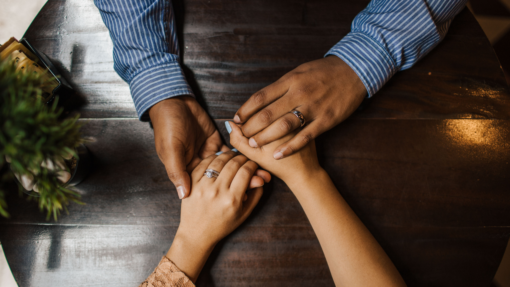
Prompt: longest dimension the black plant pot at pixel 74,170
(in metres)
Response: About 0.100 metres, I think.

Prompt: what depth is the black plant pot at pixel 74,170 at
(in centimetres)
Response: Close to 36.0 centimetres.

